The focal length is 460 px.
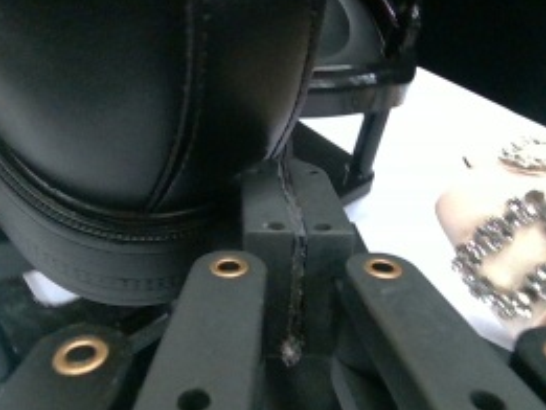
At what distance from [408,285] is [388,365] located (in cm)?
1.5

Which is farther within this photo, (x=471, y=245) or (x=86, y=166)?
(x=471, y=245)

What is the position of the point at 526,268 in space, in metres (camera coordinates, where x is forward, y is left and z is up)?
(0.203, -0.110, -0.028)

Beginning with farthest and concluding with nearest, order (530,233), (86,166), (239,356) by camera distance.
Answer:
(530,233)
(86,166)
(239,356)

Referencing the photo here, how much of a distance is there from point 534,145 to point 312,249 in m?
0.308

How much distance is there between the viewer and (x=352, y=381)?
0.264 ft

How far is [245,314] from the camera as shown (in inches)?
2.58

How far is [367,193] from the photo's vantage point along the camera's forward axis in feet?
1.070

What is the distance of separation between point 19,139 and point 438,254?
25.9 cm

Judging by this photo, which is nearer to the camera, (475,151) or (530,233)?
(530,233)

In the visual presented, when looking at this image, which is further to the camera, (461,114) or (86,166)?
(461,114)

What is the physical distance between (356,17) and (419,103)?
0.644 feet

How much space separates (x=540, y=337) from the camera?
63mm

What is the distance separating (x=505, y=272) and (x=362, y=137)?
0.122m

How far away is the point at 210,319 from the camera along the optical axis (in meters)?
0.064

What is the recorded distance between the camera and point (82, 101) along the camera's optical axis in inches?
3.18

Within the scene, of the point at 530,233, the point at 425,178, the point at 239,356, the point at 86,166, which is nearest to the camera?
the point at 239,356

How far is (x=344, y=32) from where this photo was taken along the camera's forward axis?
0.269m

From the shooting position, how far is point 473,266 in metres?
0.216

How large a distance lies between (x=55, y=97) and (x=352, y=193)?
244 millimetres

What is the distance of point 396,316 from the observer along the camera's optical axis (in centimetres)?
6.7

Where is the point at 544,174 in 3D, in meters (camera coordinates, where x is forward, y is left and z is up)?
(0.308, -0.179, 0.020)

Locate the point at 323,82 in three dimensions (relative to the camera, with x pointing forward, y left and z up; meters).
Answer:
(0.220, -0.024, 0.059)
